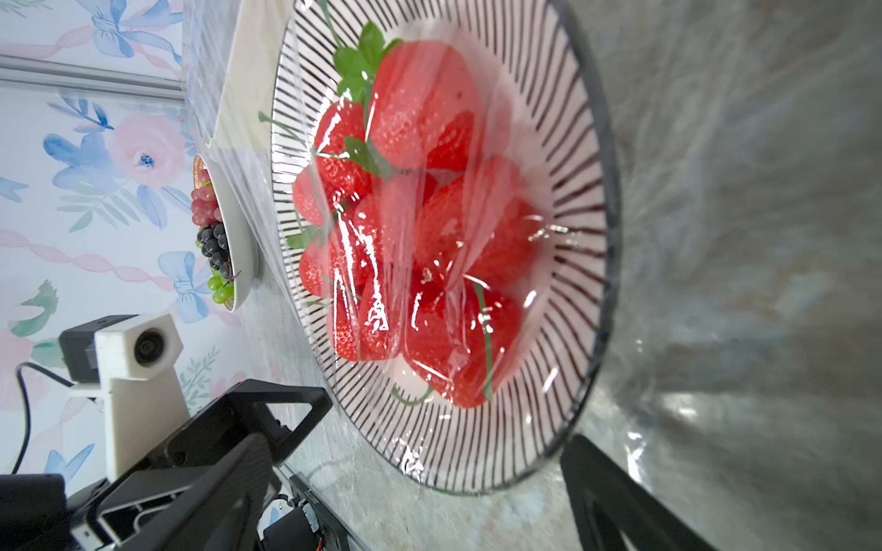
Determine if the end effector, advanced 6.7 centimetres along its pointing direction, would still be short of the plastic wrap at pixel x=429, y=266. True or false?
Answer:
False
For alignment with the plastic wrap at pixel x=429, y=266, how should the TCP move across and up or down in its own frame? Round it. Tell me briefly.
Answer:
Approximately 0 centimetres right and 4 centimetres up.
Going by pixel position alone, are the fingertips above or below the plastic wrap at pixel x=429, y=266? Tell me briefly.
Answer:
The fingertips appear below the plastic wrap at pixel x=429, y=266 in the photo.
